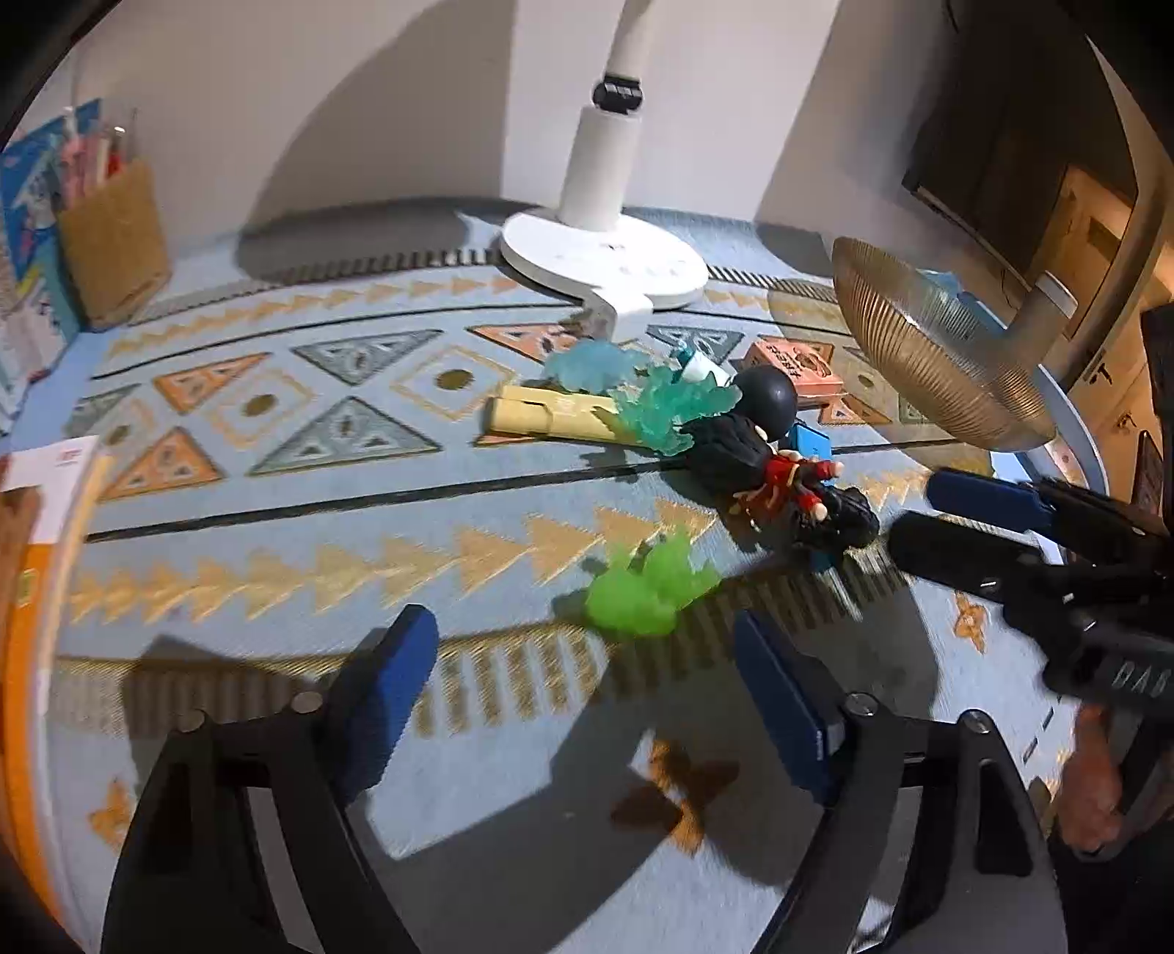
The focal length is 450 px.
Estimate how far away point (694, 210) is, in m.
0.381
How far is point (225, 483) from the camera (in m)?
0.144
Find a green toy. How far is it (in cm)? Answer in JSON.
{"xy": [625, 601], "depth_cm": 14.5}
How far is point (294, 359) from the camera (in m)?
0.192
